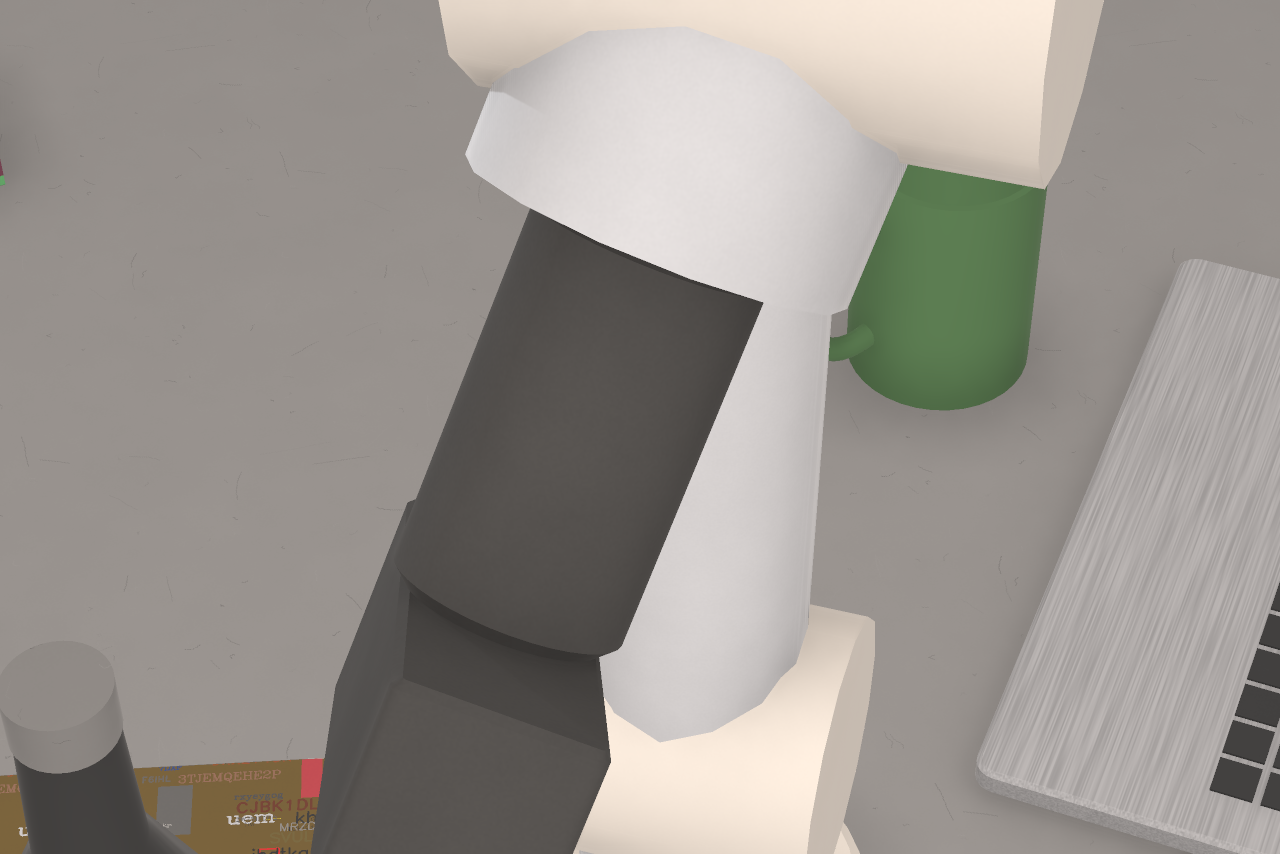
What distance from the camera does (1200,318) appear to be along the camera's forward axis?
128.0 centimetres

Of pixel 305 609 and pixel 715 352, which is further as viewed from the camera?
pixel 305 609

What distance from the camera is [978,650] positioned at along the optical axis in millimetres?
1165

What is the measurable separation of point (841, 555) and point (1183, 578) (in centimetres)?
13.5

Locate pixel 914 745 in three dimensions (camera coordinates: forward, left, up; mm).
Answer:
(1132, -104, -120)

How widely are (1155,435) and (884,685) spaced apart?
17.0 cm

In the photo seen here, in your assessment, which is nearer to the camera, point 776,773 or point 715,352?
point 715,352

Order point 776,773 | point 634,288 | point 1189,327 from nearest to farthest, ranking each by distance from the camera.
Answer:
point 634,288
point 776,773
point 1189,327

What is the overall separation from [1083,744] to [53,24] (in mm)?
641

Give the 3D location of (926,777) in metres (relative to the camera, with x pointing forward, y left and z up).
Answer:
(1.121, -0.107, -0.131)

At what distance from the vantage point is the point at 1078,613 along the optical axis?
1.162 m

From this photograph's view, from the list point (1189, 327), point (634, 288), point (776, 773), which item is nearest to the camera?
point (634, 288)

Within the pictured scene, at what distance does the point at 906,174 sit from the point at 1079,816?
0.980 ft

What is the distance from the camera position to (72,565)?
120.0 cm

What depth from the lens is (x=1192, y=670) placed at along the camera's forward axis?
1142 millimetres

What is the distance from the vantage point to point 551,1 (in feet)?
1.643

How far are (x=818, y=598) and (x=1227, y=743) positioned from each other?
171 mm

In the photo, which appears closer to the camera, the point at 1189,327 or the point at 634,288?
the point at 634,288

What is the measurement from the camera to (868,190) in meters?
0.517

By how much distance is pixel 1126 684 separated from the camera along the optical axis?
1.137 meters

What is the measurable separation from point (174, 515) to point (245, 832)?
0.236 metres

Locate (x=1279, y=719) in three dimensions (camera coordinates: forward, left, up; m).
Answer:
(1.124, -0.240, -0.110)

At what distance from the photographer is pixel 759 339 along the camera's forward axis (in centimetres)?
83.9
